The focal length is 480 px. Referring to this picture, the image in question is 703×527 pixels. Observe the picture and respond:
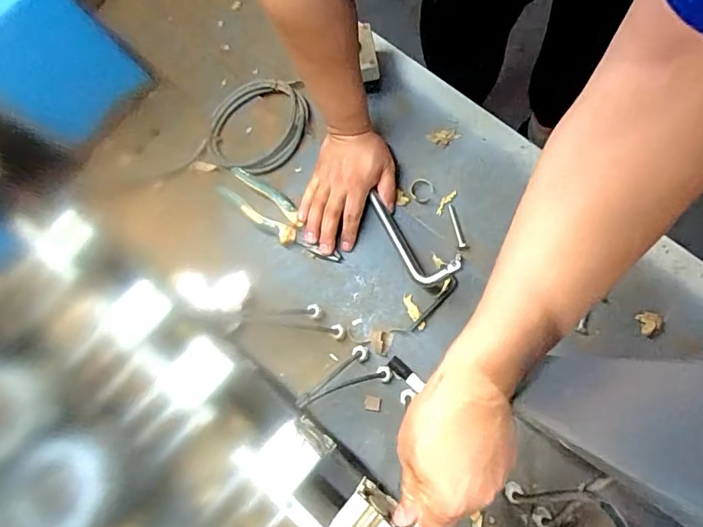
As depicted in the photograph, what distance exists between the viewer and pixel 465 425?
33.4 cm

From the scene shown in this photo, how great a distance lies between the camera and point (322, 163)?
2.110 feet

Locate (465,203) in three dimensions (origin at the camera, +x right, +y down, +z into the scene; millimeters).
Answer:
(157, -83, 646)

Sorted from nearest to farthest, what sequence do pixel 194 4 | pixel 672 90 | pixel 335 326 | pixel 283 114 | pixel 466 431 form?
1. pixel 672 90
2. pixel 466 431
3. pixel 335 326
4. pixel 283 114
5. pixel 194 4

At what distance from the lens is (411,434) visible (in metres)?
0.354

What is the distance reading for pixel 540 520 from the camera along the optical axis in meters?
0.542

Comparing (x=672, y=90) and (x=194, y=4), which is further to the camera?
(x=194, y=4)

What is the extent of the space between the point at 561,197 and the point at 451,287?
1.064ft

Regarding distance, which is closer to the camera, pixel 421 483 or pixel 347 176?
pixel 421 483

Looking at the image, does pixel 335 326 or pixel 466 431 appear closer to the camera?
pixel 466 431

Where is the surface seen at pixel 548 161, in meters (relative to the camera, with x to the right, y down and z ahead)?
(0.133, -0.069, 0.311)

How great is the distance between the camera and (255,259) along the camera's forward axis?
0.671 metres

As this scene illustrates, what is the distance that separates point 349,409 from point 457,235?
26.6cm

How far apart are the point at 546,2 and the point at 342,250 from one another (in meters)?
0.611

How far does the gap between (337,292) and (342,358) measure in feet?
0.281

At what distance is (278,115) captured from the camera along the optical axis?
0.689 m

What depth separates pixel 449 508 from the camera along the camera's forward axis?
0.334 metres

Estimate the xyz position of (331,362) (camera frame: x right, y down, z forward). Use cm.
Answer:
(-2.5, 12.7, 62.3)

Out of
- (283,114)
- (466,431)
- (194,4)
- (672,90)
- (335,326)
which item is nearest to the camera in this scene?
(672,90)

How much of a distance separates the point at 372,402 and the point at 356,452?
2.38 inches

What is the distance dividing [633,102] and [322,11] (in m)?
0.299

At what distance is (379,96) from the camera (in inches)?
27.25

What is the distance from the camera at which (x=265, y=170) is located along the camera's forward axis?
0.676m
